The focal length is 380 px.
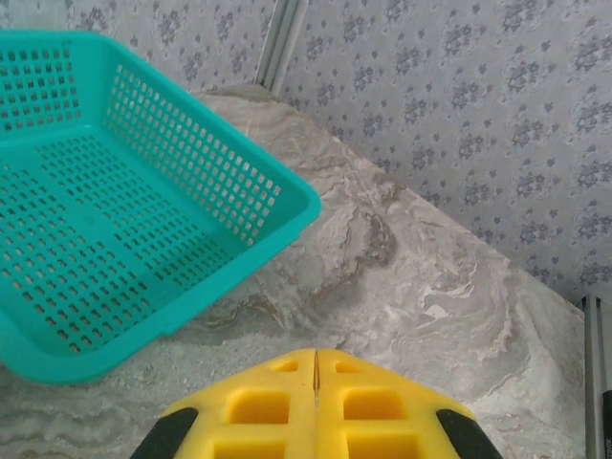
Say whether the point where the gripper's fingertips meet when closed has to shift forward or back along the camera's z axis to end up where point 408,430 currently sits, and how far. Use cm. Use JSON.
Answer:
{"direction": "back", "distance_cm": 3.5}

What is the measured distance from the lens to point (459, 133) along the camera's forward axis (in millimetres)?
645

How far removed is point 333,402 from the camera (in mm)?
66

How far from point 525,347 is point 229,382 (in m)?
0.511

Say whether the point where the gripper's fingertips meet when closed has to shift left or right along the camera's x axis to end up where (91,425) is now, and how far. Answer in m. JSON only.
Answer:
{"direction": "left", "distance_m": 0.152}

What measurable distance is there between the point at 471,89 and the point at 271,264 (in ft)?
1.473

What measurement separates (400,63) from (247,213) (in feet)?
1.426

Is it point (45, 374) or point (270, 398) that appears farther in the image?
point (45, 374)

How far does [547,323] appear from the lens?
528mm

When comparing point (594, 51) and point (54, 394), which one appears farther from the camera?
point (594, 51)

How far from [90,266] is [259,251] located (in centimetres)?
16.7

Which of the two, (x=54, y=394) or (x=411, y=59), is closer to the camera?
(x=54, y=394)

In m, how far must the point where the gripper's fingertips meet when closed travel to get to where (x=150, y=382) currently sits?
0.246

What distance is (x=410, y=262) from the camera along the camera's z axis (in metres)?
0.514

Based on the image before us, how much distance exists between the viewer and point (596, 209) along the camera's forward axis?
581mm

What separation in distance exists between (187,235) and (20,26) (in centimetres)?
28.0

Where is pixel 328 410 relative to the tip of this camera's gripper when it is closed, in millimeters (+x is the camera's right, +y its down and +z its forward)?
(2, -4, -30)

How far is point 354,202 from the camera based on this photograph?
56.6cm

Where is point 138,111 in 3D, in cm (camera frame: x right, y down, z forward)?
(-19.8, -13.6, 42.7)

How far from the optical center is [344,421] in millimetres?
61

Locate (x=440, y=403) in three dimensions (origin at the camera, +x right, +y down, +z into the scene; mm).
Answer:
(23, 30, 65)

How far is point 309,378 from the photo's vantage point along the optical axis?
2.93 inches

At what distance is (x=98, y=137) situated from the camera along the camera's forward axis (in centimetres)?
45.6

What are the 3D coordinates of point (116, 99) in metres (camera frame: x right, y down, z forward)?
(-0.229, -0.153, 0.438)

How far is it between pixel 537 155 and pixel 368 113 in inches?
11.80

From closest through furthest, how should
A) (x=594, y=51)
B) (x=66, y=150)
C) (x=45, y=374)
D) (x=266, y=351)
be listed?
(x=45, y=374) < (x=266, y=351) < (x=66, y=150) < (x=594, y=51)

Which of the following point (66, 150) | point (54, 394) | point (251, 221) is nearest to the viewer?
point (54, 394)
